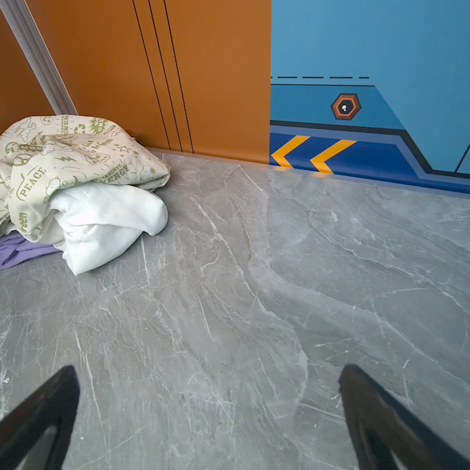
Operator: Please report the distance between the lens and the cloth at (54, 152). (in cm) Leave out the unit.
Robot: 42.4
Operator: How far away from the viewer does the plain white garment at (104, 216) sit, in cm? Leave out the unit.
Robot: 41.3
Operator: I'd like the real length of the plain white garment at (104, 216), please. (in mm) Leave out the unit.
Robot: 175
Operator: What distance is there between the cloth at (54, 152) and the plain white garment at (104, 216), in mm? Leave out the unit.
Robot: 129
